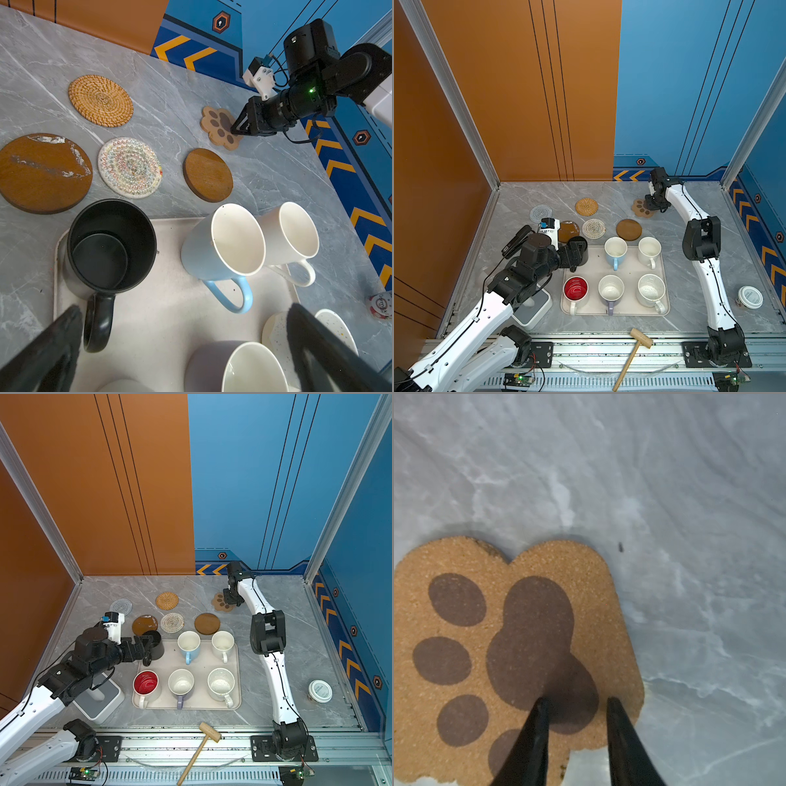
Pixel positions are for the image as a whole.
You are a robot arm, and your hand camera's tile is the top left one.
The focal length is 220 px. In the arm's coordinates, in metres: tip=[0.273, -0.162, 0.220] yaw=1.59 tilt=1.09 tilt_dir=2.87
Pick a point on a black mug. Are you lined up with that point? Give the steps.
Black mug: at (110, 251)
Spot straight below the gripper: (112, 328)
Error right in the image ≈ 0.000 m
Error up in the image ≈ 0.083 m
Image right, in the arm's axes = (cos(yaw), sin(yaw)) = (cos(1.59), sin(1.59)) = (-0.019, 1.000)
Image up, in the arm's axes = (-sin(yaw), cos(yaw)) = (-1.000, -0.019)
Move = error right × image right + error up × image up = 0.000 × (-0.019, 1.000) + 0.083 × (-1.000, -0.019) = (-0.083, -0.002) m
Goal = tip + move = (0.273, -0.162) + (-0.083, -0.002) = (0.190, -0.164) m
Length of the move = √((-0.083)² + (-0.002)²) = 0.083 m
Lined up (within 0.02 m)? 0.083 ≥ 0.02, so no
